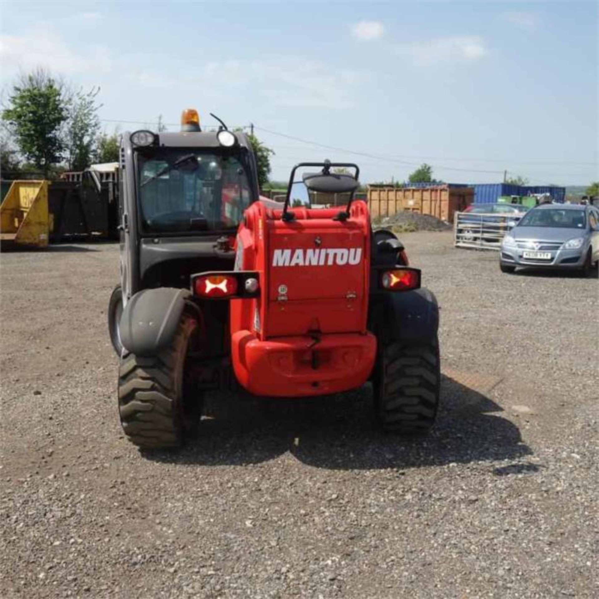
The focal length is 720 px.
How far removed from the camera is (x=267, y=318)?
4234mm

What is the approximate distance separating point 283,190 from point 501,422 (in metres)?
17.1

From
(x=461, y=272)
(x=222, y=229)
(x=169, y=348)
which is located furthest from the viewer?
(x=461, y=272)

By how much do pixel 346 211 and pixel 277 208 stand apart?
31.8 inches

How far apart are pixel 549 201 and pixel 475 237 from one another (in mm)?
5460

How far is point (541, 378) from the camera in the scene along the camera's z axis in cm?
651

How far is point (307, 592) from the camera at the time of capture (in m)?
3.04

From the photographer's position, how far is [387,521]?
368 cm

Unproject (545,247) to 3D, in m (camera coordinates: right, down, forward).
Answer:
(4.82, -1.01, 14.03)

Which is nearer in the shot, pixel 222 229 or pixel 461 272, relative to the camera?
pixel 222 229

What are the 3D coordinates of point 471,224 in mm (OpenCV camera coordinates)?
(4920, -2149, 20516)

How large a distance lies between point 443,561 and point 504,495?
0.82 meters

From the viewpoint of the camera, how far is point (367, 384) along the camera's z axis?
6.08 metres

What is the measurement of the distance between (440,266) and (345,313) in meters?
12.1

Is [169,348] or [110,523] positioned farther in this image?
[169,348]

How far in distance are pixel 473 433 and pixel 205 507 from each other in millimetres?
2049

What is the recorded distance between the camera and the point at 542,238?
14.2 metres

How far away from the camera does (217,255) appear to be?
511 cm

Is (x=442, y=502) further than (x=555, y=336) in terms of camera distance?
No

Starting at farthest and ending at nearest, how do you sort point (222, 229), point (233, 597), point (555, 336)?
point (555, 336) → point (222, 229) → point (233, 597)

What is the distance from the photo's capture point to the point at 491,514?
376 cm

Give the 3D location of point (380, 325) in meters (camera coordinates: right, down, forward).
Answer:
(0.54, 0.18, 4.80)

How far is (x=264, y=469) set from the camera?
170 inches
